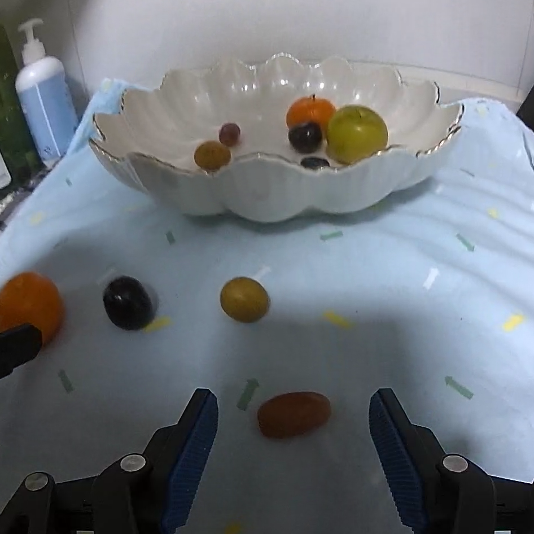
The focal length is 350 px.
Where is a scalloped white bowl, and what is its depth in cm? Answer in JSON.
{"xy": [145, 143], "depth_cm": 25.5}
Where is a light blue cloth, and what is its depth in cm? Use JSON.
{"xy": [475, 293], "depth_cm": 18.0}
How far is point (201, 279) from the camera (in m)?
0.190
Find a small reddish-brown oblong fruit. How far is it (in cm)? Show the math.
Location: (293, 413)
Endpoints: (258, 421), (330, 406)
Apparent size = sqrt((330 - 258)^2 + (421 - 406)^2) = 74 px
Physical size: about 2.9 cm
Depth = focal length * physical size / apparent size = 350 * 2.9 / 74 = 13.7 cm
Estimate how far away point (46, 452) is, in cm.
12.2
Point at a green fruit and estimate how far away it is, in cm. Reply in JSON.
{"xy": [355, 130], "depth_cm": 22.8}
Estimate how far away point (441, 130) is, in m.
0.208
